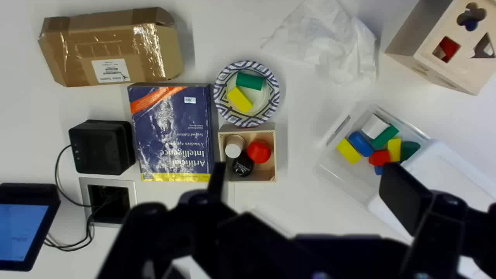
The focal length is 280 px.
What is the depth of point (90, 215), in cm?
84.2
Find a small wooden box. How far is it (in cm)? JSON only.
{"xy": [272, 155], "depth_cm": 71.7}
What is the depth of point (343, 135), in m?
0.686
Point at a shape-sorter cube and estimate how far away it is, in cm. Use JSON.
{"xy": [457, 58], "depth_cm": 50.2}
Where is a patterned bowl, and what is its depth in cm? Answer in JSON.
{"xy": [275, 95], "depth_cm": 64.7}
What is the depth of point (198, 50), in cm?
65.9
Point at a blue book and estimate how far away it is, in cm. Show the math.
Position in the image: (170, 132)
Opposite edges: (168, 84), (179, 181)
Size in the image = √((179 - 168)² + (181 - 84)²) = 98 px
True size ≈ 24.5 cm
Depth = focal length · true size / size in the image = 280 · 24.5 / 98 = 70.0 cm
